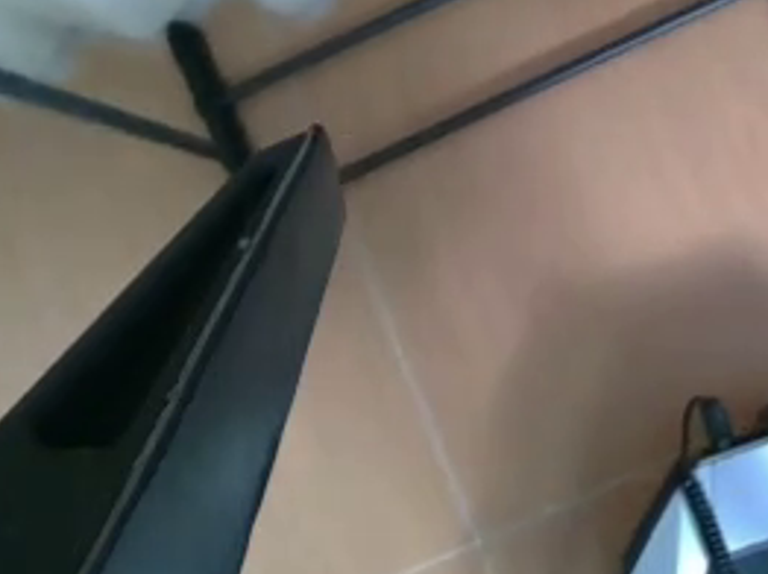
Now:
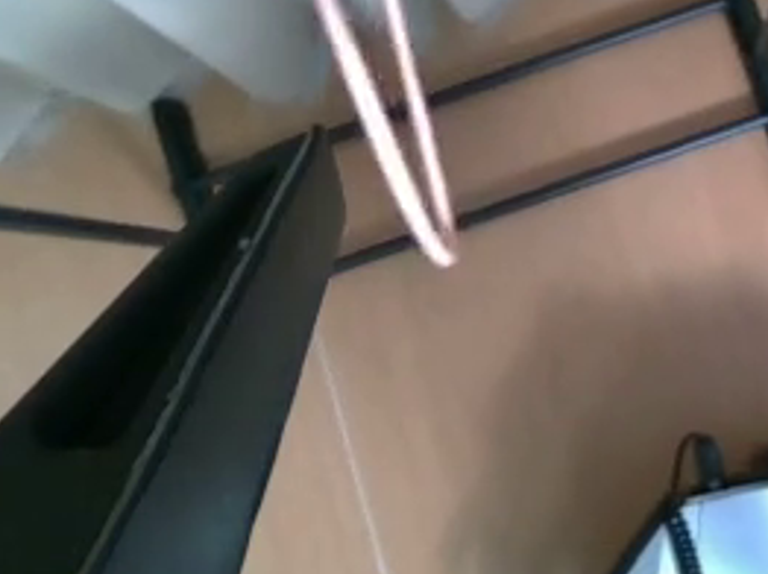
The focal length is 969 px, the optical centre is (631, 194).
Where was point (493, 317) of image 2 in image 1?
[523, 199]
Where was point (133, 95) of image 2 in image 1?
[149, 20]
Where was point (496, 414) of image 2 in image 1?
[536, 292]
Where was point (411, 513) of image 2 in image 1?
[464, 396]
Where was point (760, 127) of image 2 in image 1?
out of view
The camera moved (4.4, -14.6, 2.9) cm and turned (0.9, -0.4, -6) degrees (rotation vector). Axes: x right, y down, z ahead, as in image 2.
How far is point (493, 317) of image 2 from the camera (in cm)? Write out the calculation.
Match in image 1: (523, 199)
Lens distortion: small
With the camera's turn undone = (523, 199) rotated by (-0.9, 0.4, 6) degrees = (529, 203)
Parallax in y = 203 - 317 = -114 px
Pixels from centre = 203 - 194 = 9 px
Depth = (focal length · move down - pixels from centre · move ahead) / parallax = (969 · (-14.6) - 9 · 2.9) / (-114) = (-14147.4 - 26.1) / (-114) = -14173.5 / (-114) = 124.3 cm
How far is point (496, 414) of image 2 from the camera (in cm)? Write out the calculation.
Match in image 1: (536, 292)
Lens distortion: small
With the camera's turn undone = (536, 292) rotated by (-0.9, 0.4, 6) degrees = (532, 297)
Parallax in y = 297 - 414 = -117 px
Pixels from centre = 297 - 194 = 103 px
Depth = (focal length · move down - pixels from centre · move ahead) / parallax = (969 · (-14.6) - 103 · 2.9) / (-117) = (-14147.4 - 298.7) / (-117) = -14446.1 / (-117) = 123.5 cm
